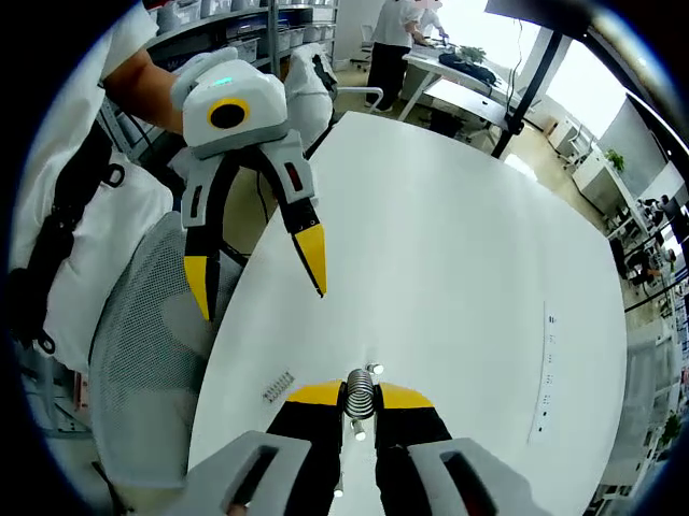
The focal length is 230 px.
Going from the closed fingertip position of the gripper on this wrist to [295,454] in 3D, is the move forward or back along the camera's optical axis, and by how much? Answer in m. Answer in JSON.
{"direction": "back", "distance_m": 0.079}

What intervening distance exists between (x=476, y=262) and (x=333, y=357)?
297mm

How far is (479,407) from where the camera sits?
27.8 cm

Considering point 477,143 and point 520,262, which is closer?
point 520,262

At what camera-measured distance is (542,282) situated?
380mm

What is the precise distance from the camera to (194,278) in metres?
0.130

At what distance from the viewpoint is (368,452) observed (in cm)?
24.7

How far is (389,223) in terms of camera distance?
390 mm

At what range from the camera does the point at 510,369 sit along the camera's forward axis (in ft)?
1.000

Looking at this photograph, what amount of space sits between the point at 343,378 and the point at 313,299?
121mm

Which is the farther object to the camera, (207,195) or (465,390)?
(465,390)

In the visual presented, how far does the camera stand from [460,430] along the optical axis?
0.864ft

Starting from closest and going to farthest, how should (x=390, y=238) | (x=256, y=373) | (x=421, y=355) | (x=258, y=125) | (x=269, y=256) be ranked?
(x=258, y=125) < (x=256, y=373) < (x=421, y=355) < (x=269, y=256) < (x=390, y=238)

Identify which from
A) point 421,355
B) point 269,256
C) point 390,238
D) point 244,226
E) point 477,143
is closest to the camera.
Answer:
point 421,355

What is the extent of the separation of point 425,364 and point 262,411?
0.241m

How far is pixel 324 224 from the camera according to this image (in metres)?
0.377

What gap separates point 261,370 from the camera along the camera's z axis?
0.915 feet

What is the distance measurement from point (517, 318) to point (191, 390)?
58.7 centimetres

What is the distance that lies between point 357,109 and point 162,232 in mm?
2268

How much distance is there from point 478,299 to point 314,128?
0.818m

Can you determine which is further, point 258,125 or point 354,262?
point 354,262

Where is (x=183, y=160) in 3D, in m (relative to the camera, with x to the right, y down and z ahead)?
(-1.136, -0.765, 1.048)

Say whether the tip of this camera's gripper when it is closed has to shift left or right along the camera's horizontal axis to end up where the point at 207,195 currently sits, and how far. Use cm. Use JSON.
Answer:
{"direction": "left", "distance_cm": 11.0}

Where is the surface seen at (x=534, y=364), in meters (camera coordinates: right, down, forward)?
(0.338, 0.168, 0.308)

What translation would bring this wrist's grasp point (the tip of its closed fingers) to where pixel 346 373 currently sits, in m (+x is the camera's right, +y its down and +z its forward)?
(-0.016, 0.070, 0.164)

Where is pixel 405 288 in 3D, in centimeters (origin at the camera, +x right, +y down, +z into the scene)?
(7.7, 2.0, 34.5)

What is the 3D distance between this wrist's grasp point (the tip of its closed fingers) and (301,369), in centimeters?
18.9
